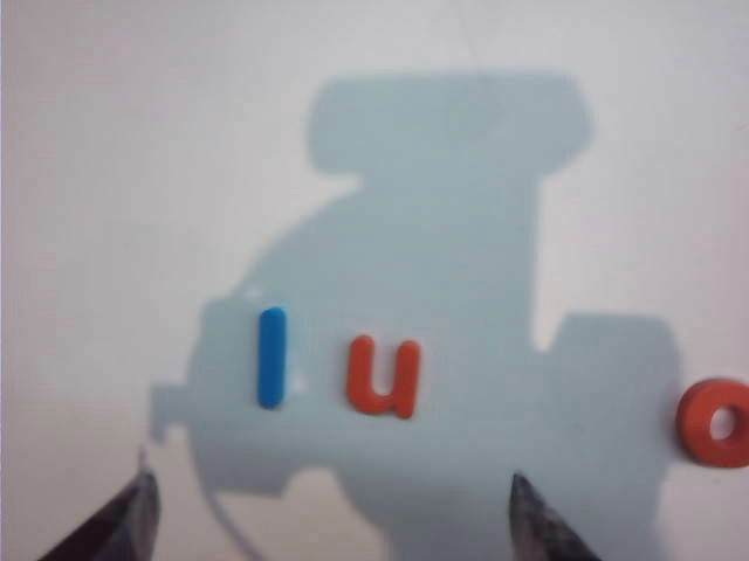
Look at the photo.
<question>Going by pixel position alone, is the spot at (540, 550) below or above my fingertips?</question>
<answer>below</answer>
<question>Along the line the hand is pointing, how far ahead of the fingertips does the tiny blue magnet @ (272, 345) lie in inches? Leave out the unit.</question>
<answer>2.7</answer>
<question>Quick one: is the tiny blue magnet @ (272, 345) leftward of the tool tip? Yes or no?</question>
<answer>yes</answer>
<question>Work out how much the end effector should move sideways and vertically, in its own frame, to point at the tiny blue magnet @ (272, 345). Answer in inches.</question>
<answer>left 1.1, down 0.9</answer>
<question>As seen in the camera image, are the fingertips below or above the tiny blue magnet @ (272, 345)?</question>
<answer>below</answer>
